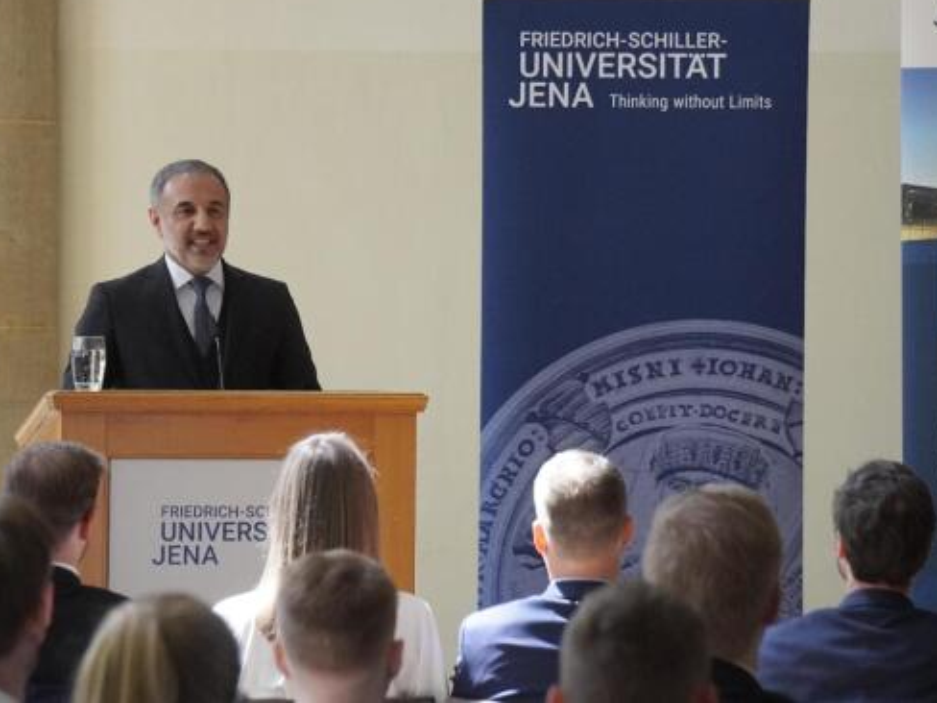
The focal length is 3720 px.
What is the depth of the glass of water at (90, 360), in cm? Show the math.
Endpoints: (87, 335), (87, 391)
Real span: about 13.1 cm
Span in pixels = 391 - 335 = 56 px
Depth = focal length * real span / span in pixels = 3720 * 13.1 / 56 = 870.2 cm
